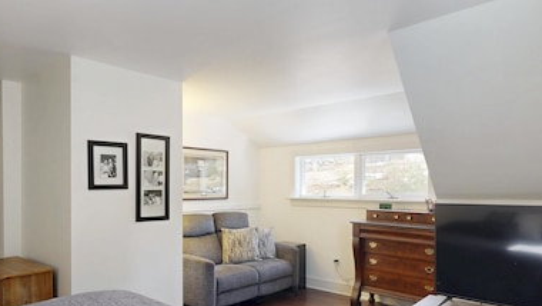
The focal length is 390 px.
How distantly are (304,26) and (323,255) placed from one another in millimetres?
3460

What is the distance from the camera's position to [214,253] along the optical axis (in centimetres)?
442

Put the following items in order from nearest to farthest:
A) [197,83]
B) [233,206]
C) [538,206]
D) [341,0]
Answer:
1. [341,0]
2. [538,206]
3. [197,83]
4. [233,206]

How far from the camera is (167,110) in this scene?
11.0 feet

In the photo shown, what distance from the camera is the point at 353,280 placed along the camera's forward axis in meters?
4.73

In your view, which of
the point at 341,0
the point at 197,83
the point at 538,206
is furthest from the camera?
the point at 197,83

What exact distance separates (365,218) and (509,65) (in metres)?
2.71

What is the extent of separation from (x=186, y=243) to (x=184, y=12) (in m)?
2.87

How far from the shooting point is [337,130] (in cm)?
480

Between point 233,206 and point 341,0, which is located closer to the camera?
point 341,0

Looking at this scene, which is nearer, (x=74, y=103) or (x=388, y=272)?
(x=74, y=103)

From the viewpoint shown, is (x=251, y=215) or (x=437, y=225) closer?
(x=437, y=225)

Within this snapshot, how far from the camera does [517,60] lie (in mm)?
2197

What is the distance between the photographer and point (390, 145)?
4.63m

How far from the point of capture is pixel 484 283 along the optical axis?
2.67m

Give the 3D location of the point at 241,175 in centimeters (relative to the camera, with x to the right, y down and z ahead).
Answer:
(-42, 33, 554)

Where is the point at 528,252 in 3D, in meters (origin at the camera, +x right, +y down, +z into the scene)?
(1.65, 0.65, 2.55)

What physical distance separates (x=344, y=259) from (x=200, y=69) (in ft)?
9.89

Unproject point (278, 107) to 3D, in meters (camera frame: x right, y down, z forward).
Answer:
(0.08, -0.49, 4.49)

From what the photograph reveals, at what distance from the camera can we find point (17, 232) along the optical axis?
10.8 ft

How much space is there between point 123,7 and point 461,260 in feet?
8.78

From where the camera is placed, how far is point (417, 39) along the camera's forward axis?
7.70 ft

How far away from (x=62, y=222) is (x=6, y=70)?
1.28 meters
